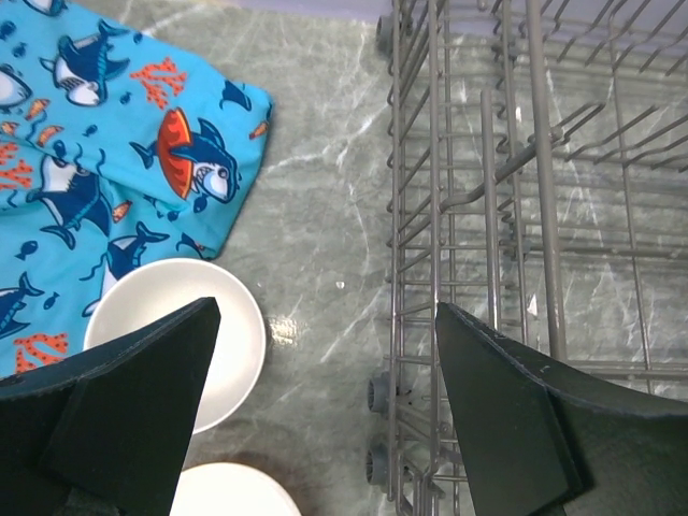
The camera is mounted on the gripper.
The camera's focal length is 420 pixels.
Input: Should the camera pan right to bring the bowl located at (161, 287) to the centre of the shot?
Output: No
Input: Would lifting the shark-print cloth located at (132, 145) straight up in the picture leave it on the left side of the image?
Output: Yes
